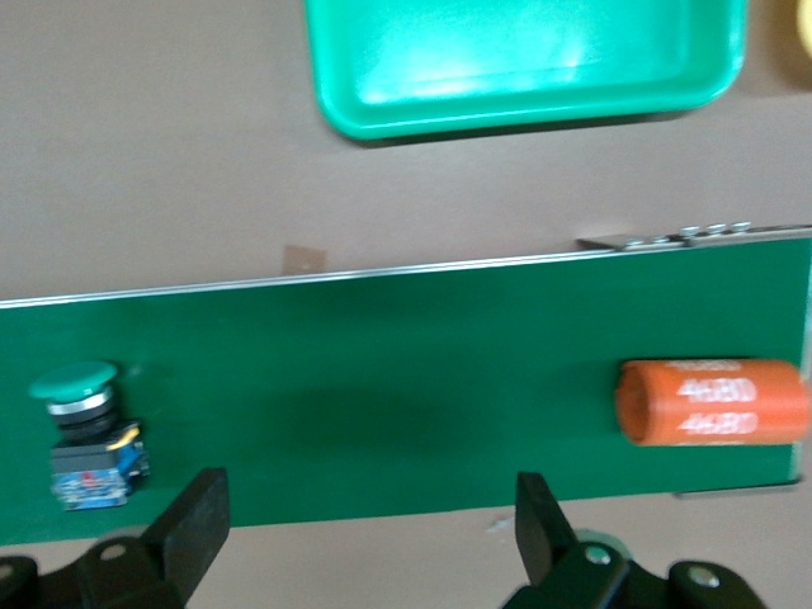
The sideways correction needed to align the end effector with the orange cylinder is 14.9 centimeters to the right.
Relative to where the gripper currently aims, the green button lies 16.6 centimeters to the left and 0.8 centimeters up.
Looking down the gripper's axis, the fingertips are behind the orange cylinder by 8.6 centimeters.
